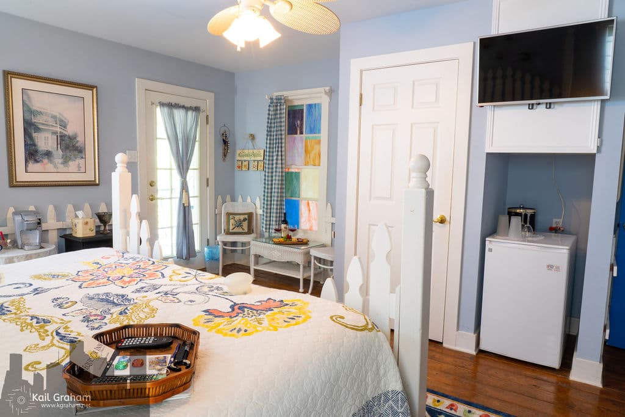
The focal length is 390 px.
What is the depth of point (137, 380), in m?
0.870
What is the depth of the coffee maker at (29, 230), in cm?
313.9
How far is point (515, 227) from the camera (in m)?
2.824
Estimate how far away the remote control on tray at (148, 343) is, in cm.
108.6
